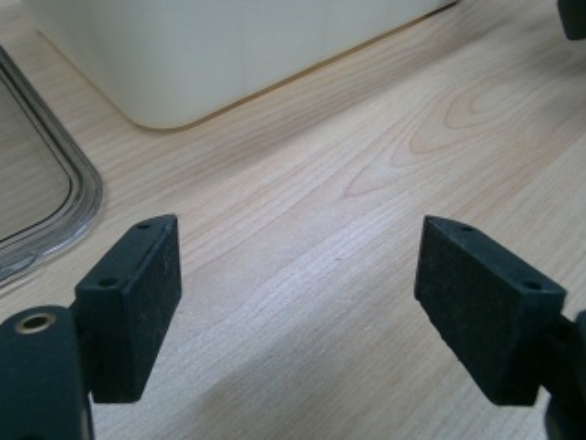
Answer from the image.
**Question:** Give me the range from the camera to pixel (204, 41). A rough figure will do.
**Answer:** 0.17 metres

**Question:** Judging from the image, how far is pixel (363, 382) from pixel (204, 41)? A rough figure will do.
**Answer:** 0.15 metres

**Question:** Of pixel (363, 382) and pixel (162, 153), which sits deeper in the scene?
**Answer:** pixel (162, 153)

**Question:** Pixel (352, 407) or pixel (138, 50), which one's closer?
**Answer:** pixel (352, 407)

**Question:** How far is pixel (378, 384) from where the picture was taken? A rough figure will do.
**Answer:** 0.12 metres

**Question:** At what distance from the camera does pixel (561, 77) appear? A rough figure will do.
**Answer:** 0.24 metres

**Question:** Please give distance of pixel (378, 384) from pixel (138, 50). A rough figure will do.
**Answer:** 0.15 metres

**Question:** Distance from pixel (561, 77) to pixel (352, 407)? A rough figure will do.
**Answer:** 0.23 metres

